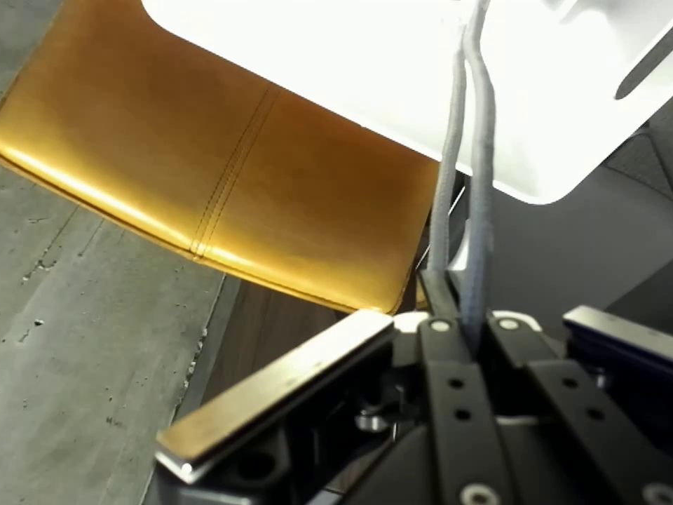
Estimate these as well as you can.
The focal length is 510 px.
From this vantage point, how far off is the point at [420, 81]? Give it in cm. Tell me briefly. -> Close to 49.1cm.
Estimate how far from the lens the point at [214, 333] is. Give it in cm. Tell me briefly. -> About 50.2cm from the camera.
which of the point at [164, 73] and the point at [264, 424] does the camera see from farther away
Tell me briefly. -> the point at [164, 73]
Quick one: depth of the point at [8, 395]? Give it in cm. Tell me briefly. -> That's 39.9cm.
What distance separates the point at [615, 125] from the camera? Give it in cm. Tell me briefly. -> It's 39.6cm away.
How much distance lies between the point at [63, 254] and the point at [615, 125], point to point? Give it in cm. Tell me briefly. -> Just about 48.8cm.
